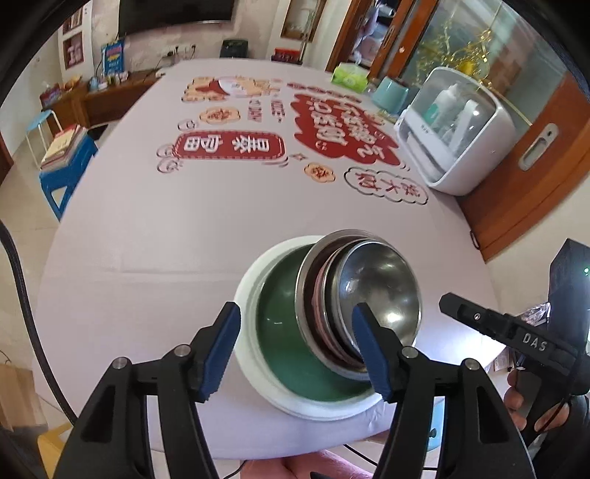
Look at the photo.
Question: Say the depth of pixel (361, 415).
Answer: 0.211 metres

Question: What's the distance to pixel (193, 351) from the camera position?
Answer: 0.076 metres

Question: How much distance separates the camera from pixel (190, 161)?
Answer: 0.339 metres

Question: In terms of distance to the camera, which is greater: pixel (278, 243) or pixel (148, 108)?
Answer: Pixel (148, 108)

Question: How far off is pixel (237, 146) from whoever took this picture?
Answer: 0.380 metres

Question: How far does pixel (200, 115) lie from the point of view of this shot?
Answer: 0.412 metres

